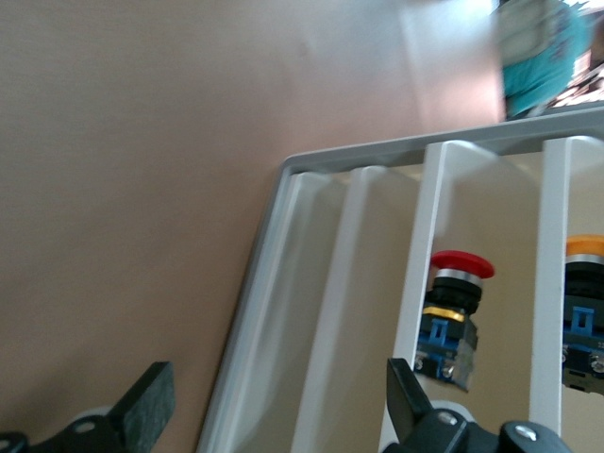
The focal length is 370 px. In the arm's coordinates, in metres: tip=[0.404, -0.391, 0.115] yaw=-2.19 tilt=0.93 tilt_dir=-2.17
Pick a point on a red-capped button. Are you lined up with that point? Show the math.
Red-capped button: pixel (458, 260)
Where the gripper would land if it went straight down: (142, 320)
Error right in the picture ~ 0.108 m
Error up in the picture ~ 0.039 m
Picture right, in the arm's axes = (cos(yaw), sin(yaw)) = (cos(-2.19), sin(-2.19)) = (-0.580, -0.814)
Picture up, in the arm's axes = (-sin(yaw), cos(yaw)) = (0.814, -0.580)
Move = error right * picture right + error up * picture up = 0.108 * (-0.580, -0.814) + 0.039 * (0.814, -0.580) = (-0.031, -0.111) m
Goal = tip + move = (0.404, -0.391) + (-0.031, -0.111) = (0.373, -0.502) m
Length of the move = sqrt((-0.031)**2 + (-0.111)**2) = 0.115 m
Lined up (within 0.02 m)? 0.115 >= 0.02, so no
